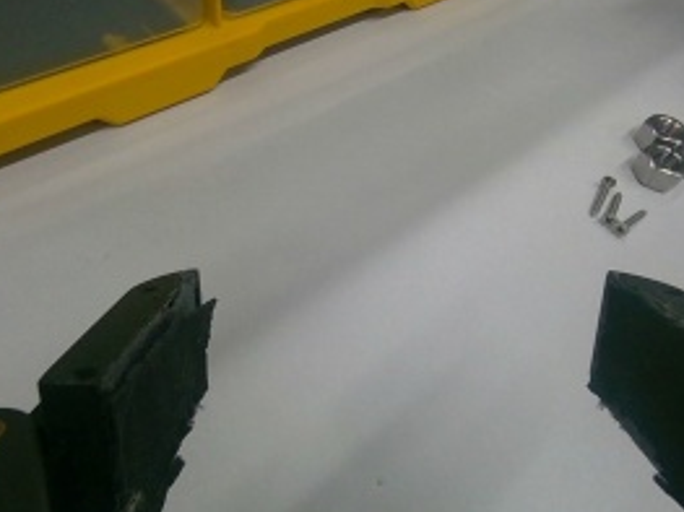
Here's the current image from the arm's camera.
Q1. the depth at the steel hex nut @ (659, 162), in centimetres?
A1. approx. 26.7 centimetres

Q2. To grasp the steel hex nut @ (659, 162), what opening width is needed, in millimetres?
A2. approx. 23 millimetres

